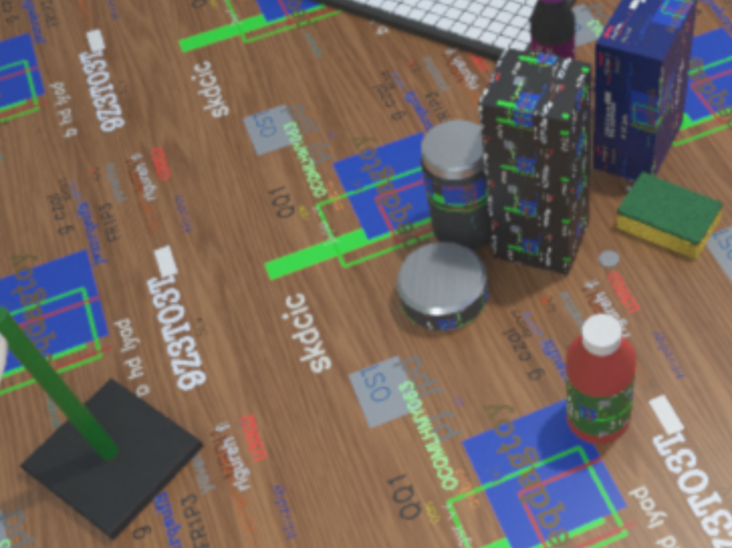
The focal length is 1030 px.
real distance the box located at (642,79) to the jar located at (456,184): 19.6 cm
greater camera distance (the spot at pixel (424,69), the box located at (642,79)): the spot at pixel (424,69)
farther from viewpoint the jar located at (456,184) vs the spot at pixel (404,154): the spot at pixel (404,154)
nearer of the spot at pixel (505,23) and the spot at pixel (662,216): the spot at pixel (662,216)
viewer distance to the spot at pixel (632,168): 102.9 cm
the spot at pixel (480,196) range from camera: 96.0 cm
